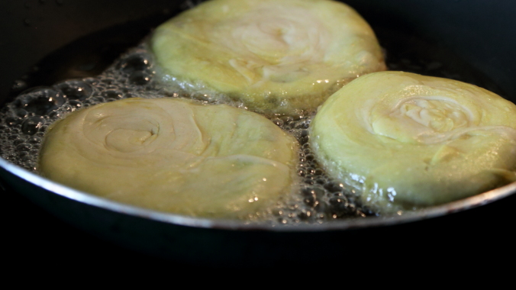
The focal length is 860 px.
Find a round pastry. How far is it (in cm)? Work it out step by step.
Position in the image: (172, 157)
Edges: (44, 146), (294, 166)
Size in the image = sqrt((294 - 44)^2 + (166 - 146)^2) = 251 px
Physical size: about 10.5 cm
Depth = focal length * physical size / size in the image = 860 * 10.5 / 251 = 36.0 cm
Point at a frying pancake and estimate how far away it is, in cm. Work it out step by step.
Position in the image: (268, 49)
Edges: (151, 45), (380, 49)
Size in the image = sqrt((380 - 151)^2 + (49 - 45)^2) = 229 px
Physical size: about 11.5 cm
Depth = focal length * physical size / size in the image = 860 * 11.5 / 229 = 43.2 cm
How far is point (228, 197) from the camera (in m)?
0.34
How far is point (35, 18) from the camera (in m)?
0.44
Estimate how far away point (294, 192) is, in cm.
35.5
